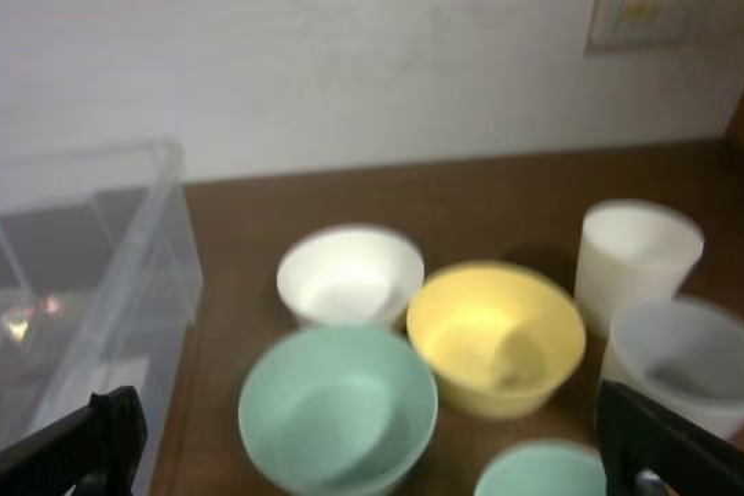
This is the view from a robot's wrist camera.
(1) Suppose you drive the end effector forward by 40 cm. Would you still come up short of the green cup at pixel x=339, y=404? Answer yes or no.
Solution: no
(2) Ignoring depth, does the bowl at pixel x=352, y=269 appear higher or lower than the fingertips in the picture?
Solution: higher
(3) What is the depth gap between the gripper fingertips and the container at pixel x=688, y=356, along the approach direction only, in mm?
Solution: 147 mm
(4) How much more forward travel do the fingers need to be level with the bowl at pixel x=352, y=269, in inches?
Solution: 11.9 in
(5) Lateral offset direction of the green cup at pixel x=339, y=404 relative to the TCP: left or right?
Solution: left
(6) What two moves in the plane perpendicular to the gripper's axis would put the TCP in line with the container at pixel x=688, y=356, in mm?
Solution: right 200 mm, then down 101 mm
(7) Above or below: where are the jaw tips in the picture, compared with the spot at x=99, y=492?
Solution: above
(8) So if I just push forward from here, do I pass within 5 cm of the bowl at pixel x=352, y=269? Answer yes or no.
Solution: no
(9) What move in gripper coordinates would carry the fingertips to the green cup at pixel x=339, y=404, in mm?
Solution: left 14 mm, then down 160 mm, then forward 168 mm
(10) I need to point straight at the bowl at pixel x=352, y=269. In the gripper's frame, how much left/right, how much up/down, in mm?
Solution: left 8 mm, then down 123 mm
